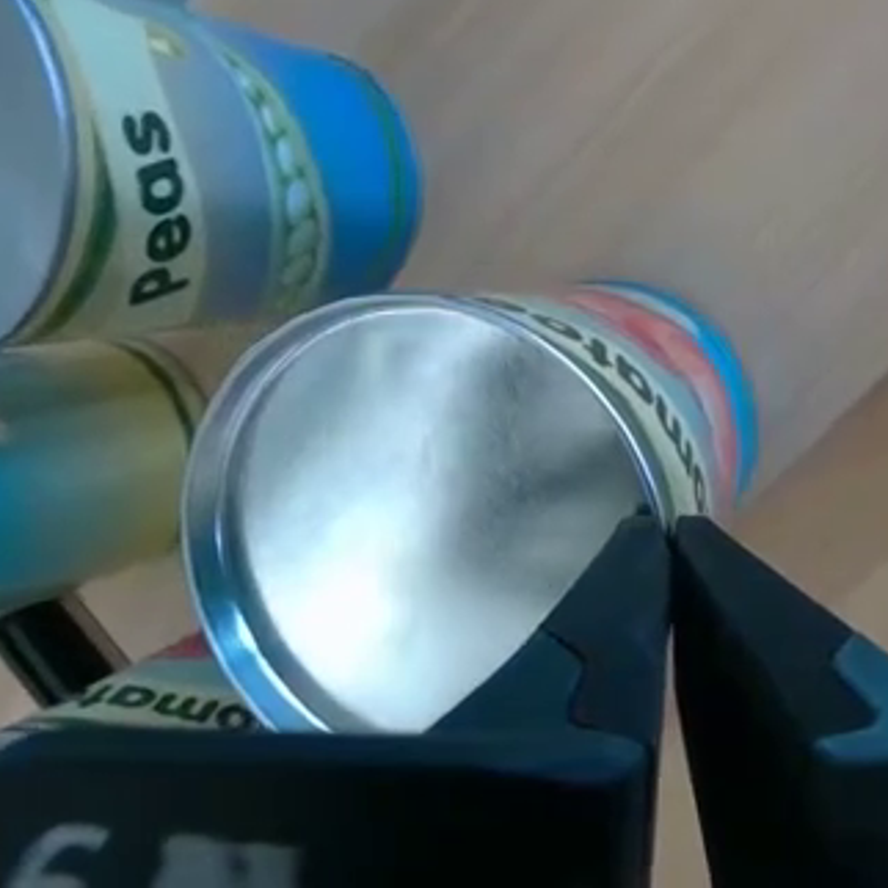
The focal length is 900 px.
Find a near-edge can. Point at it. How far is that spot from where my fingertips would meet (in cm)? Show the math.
Where the fingertips would meet: at (661, 556), depth ≈ 11.0 cm
Near-edge can: at (95, 169), depth ≈ 13.6 cm
Forward = object depth − fingertip depth = 13.6 − 11.0 = 2.6 cm
Right of the fingertips ≈ -8.4 cm
Down from the fingertips ≈ -5.4 cm
Straight-line distance = √(forward² + right² + down²) = √(2.6² + (-8.4)² + (-5.4)²) = 10.3 cm
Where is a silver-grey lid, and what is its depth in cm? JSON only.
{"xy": [415, 483], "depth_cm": 13.0}
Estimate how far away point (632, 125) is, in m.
0.197
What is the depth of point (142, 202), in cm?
14.5
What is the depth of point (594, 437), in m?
0.125
